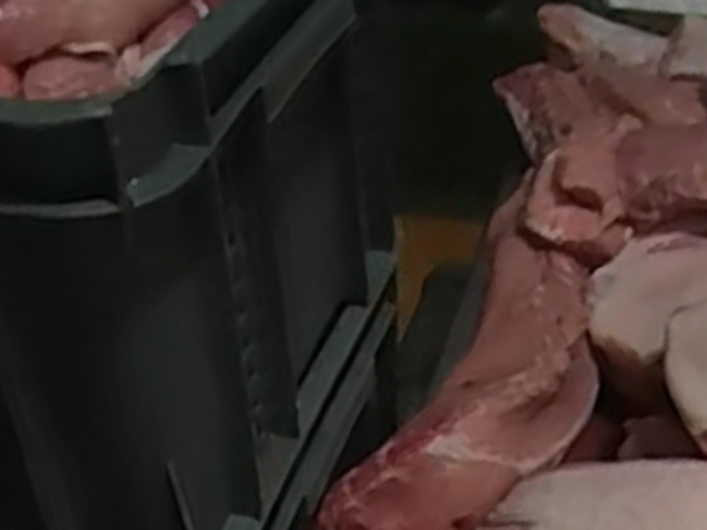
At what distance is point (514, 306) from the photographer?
0.861m

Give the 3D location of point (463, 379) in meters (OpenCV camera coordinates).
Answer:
(0.080, 0.083, 0.796)

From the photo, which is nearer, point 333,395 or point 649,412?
point 333,395

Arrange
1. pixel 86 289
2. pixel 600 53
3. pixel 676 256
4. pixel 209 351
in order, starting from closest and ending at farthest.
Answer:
pixel 86 289
pixel 209 351
pixel 676 256
pixel 600 53

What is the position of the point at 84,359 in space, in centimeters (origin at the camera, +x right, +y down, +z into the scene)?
(-10.9, 3.8, 45.4)

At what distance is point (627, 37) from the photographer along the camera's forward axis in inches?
51.48

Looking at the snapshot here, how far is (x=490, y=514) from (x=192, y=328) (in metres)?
0.305

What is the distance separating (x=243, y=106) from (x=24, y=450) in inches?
6.96

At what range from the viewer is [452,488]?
0.681m

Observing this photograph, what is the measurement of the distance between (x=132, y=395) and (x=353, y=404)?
220 mm

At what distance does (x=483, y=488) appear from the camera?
0.694 meters

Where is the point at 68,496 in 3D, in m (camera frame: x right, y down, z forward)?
(-0.128, 0.104, 0.502)

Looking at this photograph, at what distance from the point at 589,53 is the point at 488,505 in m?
0.759

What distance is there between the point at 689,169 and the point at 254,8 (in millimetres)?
523

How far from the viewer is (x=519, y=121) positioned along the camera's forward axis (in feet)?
3.725

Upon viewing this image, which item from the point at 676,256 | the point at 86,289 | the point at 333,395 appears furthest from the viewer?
the point at 676,256

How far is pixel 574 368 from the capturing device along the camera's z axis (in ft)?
2.591

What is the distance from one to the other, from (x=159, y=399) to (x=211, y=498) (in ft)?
0.246

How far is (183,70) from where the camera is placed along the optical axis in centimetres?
40.5

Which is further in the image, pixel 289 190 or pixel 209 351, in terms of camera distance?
pixel 289 190

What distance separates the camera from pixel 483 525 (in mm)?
680

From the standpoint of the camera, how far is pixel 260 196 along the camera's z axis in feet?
1.715

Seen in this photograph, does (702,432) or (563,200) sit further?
(563,200)
